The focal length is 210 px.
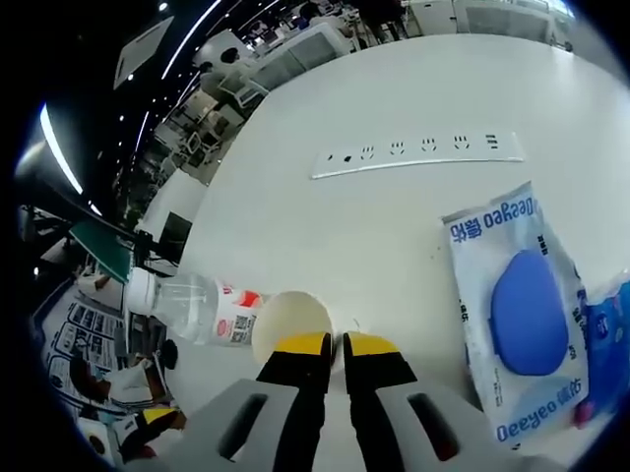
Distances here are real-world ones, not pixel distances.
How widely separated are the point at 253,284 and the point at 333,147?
10.13 inches

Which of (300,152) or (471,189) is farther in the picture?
(300,152)

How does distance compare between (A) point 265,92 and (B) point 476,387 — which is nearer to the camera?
(B) point 476,387

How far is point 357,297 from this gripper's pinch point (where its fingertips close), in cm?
8.4

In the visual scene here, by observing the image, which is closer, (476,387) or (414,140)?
(476,387)

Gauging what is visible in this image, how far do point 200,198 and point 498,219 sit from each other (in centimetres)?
209.6

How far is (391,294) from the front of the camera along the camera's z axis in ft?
0.636

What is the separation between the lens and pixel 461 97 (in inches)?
9.25

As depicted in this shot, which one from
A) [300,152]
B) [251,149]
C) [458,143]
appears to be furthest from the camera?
[251,149]

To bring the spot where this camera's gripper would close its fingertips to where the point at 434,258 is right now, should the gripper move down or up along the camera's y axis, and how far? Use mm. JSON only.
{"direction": "up", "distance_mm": 37}

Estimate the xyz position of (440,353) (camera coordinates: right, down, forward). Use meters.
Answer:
(0.096, 0.102, 0.148)

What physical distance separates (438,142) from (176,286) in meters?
0.323

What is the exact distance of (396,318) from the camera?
0.182 m

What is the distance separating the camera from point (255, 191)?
1.315 feet

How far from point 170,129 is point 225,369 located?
5.426 m

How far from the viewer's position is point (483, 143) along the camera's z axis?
0.194 meters

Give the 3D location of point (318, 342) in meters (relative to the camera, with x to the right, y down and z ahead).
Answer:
(-0.008, 0.054, 0.099)

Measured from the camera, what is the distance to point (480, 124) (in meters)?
0.203

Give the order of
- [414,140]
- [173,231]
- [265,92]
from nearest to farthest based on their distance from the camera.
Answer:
[414,140], [265,92], [173,231]

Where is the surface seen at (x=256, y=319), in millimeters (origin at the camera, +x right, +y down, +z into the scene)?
(-59, 62, 146)

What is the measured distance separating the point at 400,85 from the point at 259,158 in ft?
1.196

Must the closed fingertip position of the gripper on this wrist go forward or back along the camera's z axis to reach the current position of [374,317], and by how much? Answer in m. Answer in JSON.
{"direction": "forward", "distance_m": 0.065}

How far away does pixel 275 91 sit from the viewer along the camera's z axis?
0.714 metres

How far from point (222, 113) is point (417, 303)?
408.8 cm

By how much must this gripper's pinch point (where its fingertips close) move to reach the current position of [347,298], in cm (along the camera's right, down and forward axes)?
(0.5, 0.7, 8.8)

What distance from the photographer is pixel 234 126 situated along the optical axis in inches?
128.85

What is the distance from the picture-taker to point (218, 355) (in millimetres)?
284
